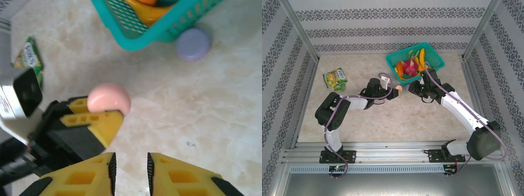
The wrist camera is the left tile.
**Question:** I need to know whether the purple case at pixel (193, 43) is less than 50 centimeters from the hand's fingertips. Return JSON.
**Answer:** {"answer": true}

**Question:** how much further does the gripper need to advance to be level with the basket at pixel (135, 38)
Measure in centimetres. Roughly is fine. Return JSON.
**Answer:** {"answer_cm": 13}

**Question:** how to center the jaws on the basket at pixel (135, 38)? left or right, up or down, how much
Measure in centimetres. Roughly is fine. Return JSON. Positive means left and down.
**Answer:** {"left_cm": 0, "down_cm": -5}

